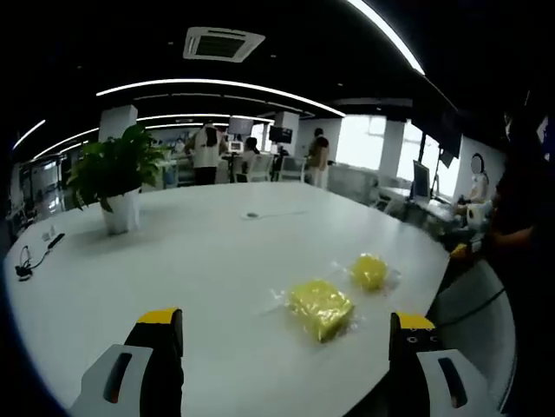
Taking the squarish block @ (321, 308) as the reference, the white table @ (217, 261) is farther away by 14 cm.
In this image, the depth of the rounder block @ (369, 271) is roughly 35 cm.
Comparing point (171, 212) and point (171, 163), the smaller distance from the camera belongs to point (171, 212).
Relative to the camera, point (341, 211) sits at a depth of 83 cm.
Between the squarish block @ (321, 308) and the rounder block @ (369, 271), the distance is 17 cm.
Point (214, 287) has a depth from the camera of 30 cm.
